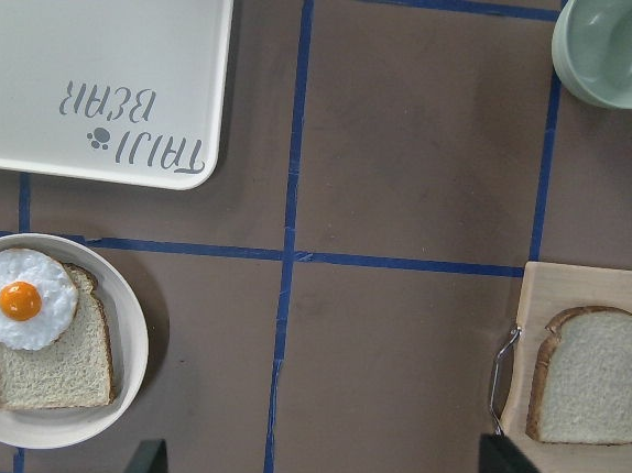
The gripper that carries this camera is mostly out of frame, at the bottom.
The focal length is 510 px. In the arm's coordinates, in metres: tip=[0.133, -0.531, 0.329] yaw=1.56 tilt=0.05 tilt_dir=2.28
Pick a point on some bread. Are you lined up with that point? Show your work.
Bread: at (581, 389)
Going straight down, the gripper lands at: (283, 303)
Offset right in the picture ≈ 0.282 m
Offset up in the picture ≈ -0.087 m
Picture right, in the arm's axes = (cos(yaw), sin(yaw)) = (cos(1.56), sin(1.56)) = (0.011, 1.000)
Picture up, in the arm's axes = (-sin(yaw), cos(yaw)) = (-1.000, 0.011)
Move = offset right * picture right + offset up * picture up = 0.282 * (0.011, 1.000) + (-0.087) * (-1.000, 0.011) = (0.090, 0.281) m
New position = tip + move = (0.133, -0.531) + (0.090, 0.281) = (0.223, -0.250) m
Length of the move = sqrt(0.090^2 + 0.281^2) = 0.295 m
Lined up (within 0.02 m)? 0.295 >= 0.02, so no
